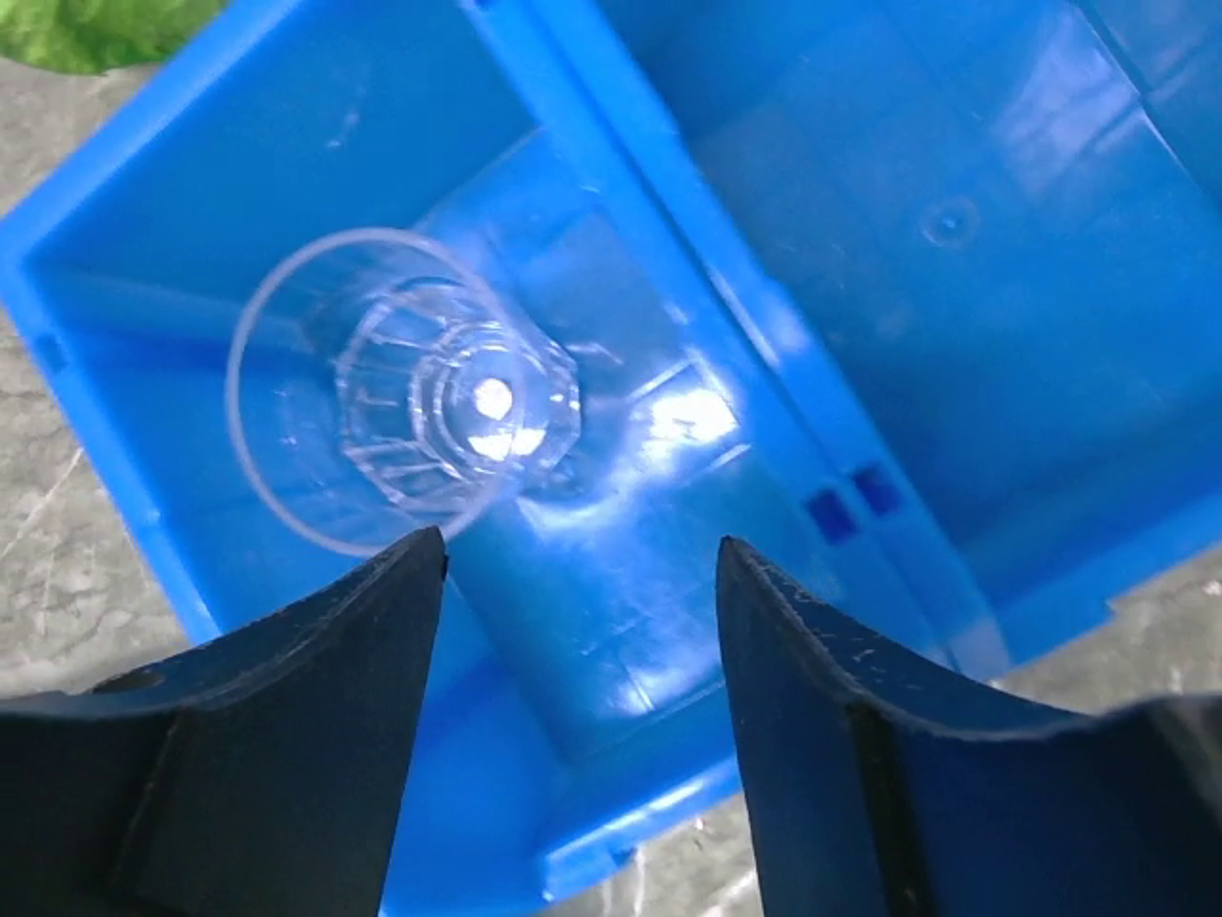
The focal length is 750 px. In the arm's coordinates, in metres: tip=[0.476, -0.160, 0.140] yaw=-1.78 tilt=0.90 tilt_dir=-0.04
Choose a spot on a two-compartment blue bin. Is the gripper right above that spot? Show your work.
Two-compartment blue bin: at (760, 209)
Going straight down, the gripper lands at: (661, 513)
Error right in the picture ≈ 0.034 m
Error up in the picture ≈ 0.104 m
Picture right, in the arm's axes = (cos(yaw), sin(yaw)) = (cos(-1.78), sin(-1.78)) = (-0.208, -0.978)
Picture up, in the arm's axes = (-sin(yaw), cos(yaw)) = (0.978, -0.208)
Move = error right · picture right + error up · picture up = 0.034 · (-0.208, -0.978) + 0.104 · (0.978, -0.208) = (0.095, -0.055) m
Goal = tip + move = (0.476, -0.160) + (0.095, -0.055) = (0.571, -0.215) m
Length of the move = √(0.095² + (-0.055)²) = 0.110 m
Lined up (within 0.02 m)? 0.110 ≥ 0.02, so no
